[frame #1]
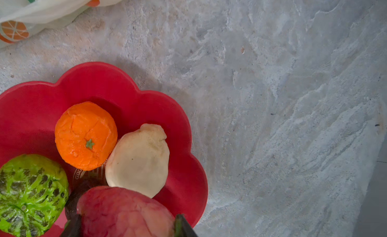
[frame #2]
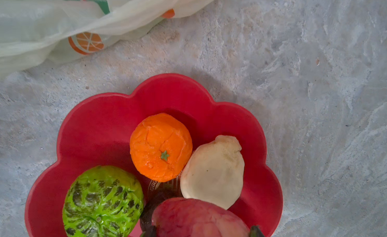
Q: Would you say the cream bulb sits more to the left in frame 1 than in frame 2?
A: yes
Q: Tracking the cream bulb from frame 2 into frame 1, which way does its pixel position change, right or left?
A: left
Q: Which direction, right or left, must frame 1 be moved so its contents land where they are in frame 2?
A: right
